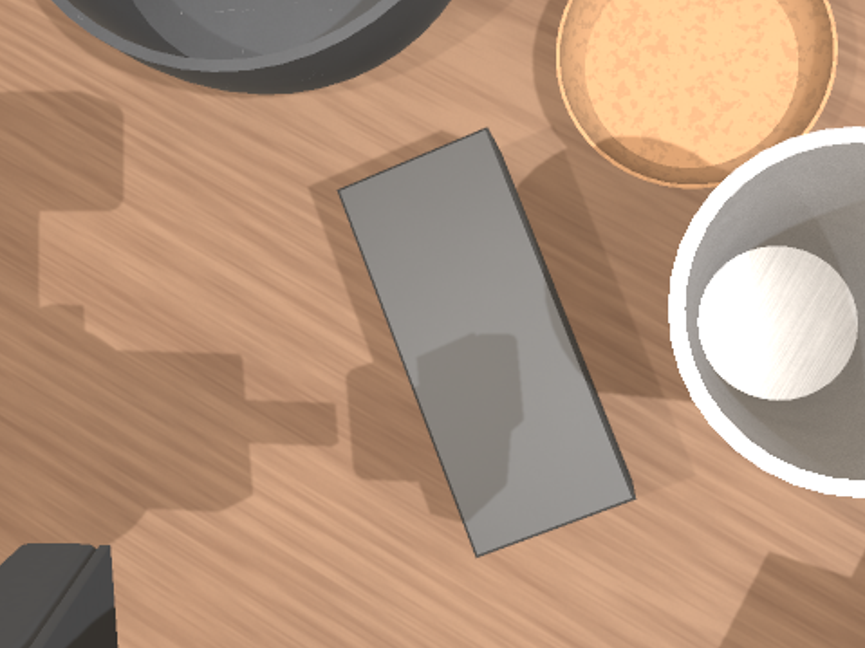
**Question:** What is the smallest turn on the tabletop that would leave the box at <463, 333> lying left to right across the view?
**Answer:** 69°

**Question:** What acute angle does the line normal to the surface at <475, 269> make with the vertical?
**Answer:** 0°

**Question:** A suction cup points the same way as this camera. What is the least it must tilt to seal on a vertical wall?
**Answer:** 80°

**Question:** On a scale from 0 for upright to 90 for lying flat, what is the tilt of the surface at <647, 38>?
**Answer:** 90°

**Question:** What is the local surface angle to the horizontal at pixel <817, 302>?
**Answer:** 0°

